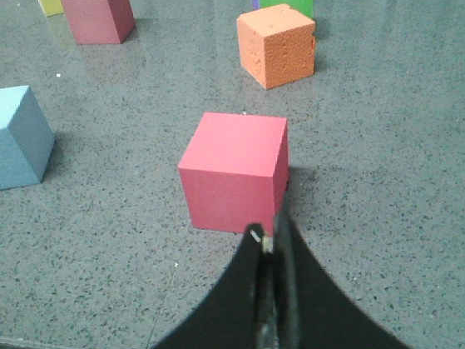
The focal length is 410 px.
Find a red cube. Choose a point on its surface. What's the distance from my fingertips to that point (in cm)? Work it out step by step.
Where the fingertips would meet: at (274, 253), depth ≈ 11.7 cm
Red cube: at (234, 165), depth ≈ 25.8 cm
Forward = object depth - fingertip depth = 25.8 - 11.7 = 14.1 cm
Right of the fingertips ≈ -2.2 cm
Down from the fingertips ≈ -1.7 cm
Total distance = sqrt(forward^2 + right^2 + down^2) = sqrt(14.1^2 + (-2.2)^2 + (-1.7)^2) = 14.4 cm
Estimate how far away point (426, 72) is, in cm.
44.4
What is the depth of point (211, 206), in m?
0.28
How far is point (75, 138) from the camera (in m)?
0.39
